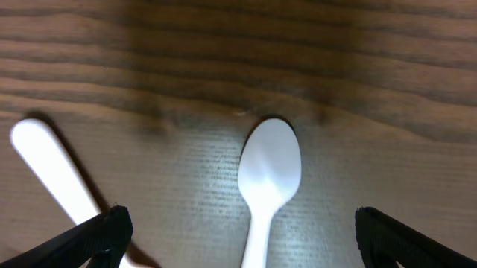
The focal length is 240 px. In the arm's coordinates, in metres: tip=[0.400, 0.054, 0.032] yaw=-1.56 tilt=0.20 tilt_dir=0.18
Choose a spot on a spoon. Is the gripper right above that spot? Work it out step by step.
Spoon: pixel (269, 179)
Spot straight below the gripper: (240, 179)
Error right in the image ≈ 0.015 m
Error up in the image ≈ 0.002 m
Image right, in the arm's axes = (cos(yaw), sin(yaw)) = (cos(-1.56), sin(-1.56)) = (0.011, -1.000)
Image up, in the arm's axes = (-sin(yaw), cos(yaw)) = (1.000, 0.011)
Move = error right * image right + error up * image up = 0.015 * (0.011, -1.000) + 0.002 * (1.000, 0.011) = (0.002, -0.015) m
Goal = tip + move = (0.400, 0.054) + (0.002, -0.015) = (0.402, 0.039) m
Length of the move = sqrt(0.002^2 + (-0.015)^2) = 0.015 m
Lined up (within 0.02 m)? 0.015 < 0.02, so yes
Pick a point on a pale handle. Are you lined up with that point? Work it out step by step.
Pale handle: pixel (258, 234)
Spot straight below the gripper: (240, 179)
Error right in the image ≈ 0.012 m
Error up in the image ≈ -0.039 m
Image right, in the arm's axes = (cos(yaw), sin(yaw)) = (cos(-1.56), sin(-1.56)) = (0.011, -1.000)
Image up, in the arm's axes = (-sin(yaw), cos(yaw)) = (1.000, 0.011)
Move = error right * image right + error up * image up = 0.012 * (0.011, -1.000) + (-0.039) * (1.000, 0.011) = (-0.039, -0.012) m
Goal = tip + move = (0.400, 0.054) + (-0.039, -0.012) = (0.361, 0.042) m
Length of the move = sqrt((-0.039)^2 + (-0.012)^2) = 0.041 m
Lined up (within 0.02 m)? 0.041 >= 0.02, so no
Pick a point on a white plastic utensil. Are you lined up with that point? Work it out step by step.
White plastic utensil: pixel (37, 144)
Spot straight below the gripper: (240, 179)
Error right in the image ≈ -0.112 m
Error up in the image ≈ 0.016 m
Image right, in the arm's axes = (cos(yaw), sin(yaw)) = (cos(-1.56), sin(-1.56)) = (0.011, -1.000)
Image up, in the arm's axes = (-sin(yaw), cos(yaw)) = (1.000, 0.011)
Move = error right * image right + error up * image up = -0.112 * (0.011, -1.000) + 0.016 * (1.000, 0.011) = (0.015, 0.112) m
Goal = tip + move = (0.400, 0.054) + (0.015, 0.112) = (0.415, 0.166) m
Length of the move = sqrt(0.015^2 + 0.112^2) = 0.113 m
Lined up (within 0.02 m)? 0.113 >= 0.02, so no
